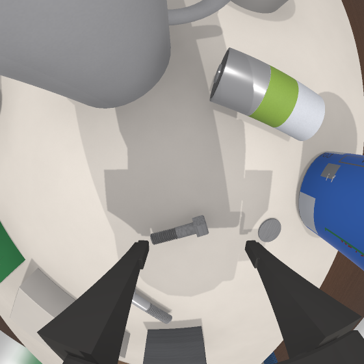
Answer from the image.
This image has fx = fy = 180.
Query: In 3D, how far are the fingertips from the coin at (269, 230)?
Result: 5.5 cm
